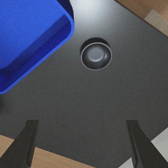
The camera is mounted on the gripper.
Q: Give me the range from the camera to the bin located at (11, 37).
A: 50.4 cm
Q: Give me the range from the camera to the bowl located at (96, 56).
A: 54.8 cm
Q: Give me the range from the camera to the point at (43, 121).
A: 67.9 cm
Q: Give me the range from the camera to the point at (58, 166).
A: 198.3 cm
